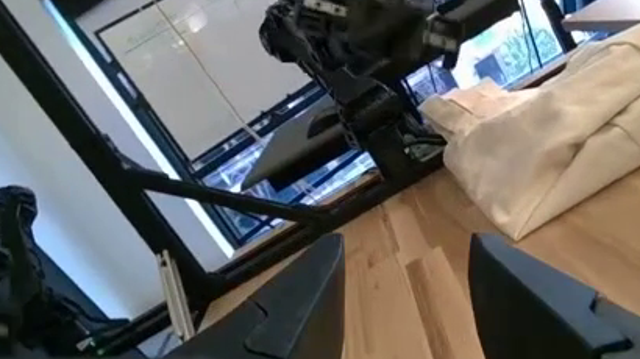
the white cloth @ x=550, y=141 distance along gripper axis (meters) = 0.372
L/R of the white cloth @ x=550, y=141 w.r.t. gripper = right
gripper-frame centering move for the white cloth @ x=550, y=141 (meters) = right: 0.168 and down: 0.091
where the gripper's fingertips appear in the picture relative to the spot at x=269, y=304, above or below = above
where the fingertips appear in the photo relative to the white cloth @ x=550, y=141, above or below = below
